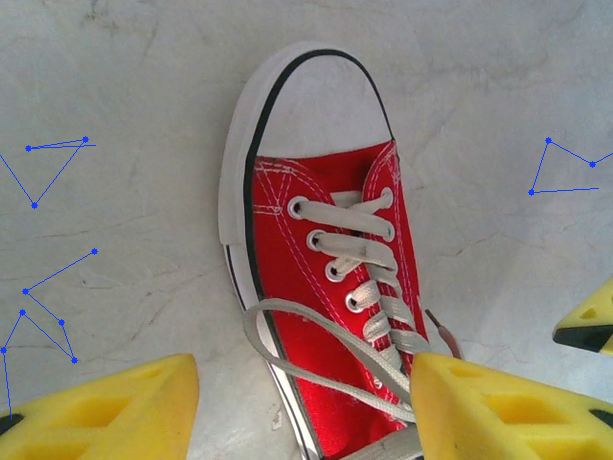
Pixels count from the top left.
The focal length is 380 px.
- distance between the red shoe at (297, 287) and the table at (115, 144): 97 millimeters.
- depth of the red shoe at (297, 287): 160 millimeters.
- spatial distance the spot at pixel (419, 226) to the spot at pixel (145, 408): 203 millimeters.
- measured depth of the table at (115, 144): 155 millimeters.
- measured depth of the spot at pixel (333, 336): 162 millimeters.
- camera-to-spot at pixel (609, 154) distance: 370 millimeters.
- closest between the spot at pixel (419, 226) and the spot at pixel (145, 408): The spot at pixel (145, 408).
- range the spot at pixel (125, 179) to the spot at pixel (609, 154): 439 millimeters.
